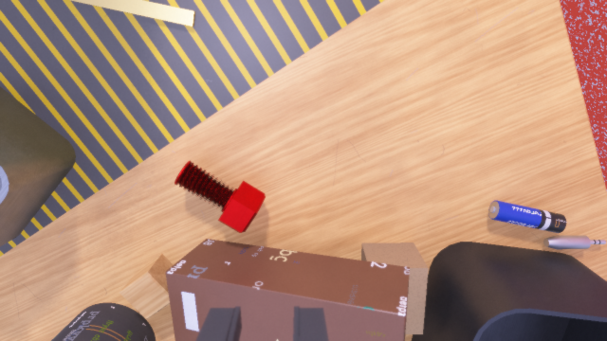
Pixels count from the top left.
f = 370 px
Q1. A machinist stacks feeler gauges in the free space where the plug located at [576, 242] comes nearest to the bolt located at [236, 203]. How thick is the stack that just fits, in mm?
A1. 211 mm

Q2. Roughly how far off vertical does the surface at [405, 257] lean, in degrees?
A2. 0 deg

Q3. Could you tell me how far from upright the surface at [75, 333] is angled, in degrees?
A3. 3 deg

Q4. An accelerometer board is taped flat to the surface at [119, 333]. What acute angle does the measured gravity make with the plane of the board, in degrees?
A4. 3 deg

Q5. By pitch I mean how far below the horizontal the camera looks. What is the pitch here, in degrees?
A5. 74 deg

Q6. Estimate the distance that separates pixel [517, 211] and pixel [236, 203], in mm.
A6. 196 mm

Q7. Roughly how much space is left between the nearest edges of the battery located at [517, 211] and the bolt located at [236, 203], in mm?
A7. 163 mm

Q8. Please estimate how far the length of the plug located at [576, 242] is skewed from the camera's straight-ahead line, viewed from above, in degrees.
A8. 85 deg

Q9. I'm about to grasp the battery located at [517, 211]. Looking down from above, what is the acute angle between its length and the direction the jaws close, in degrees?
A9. 12 deg

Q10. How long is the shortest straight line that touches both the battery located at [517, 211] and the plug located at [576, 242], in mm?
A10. 5 mm

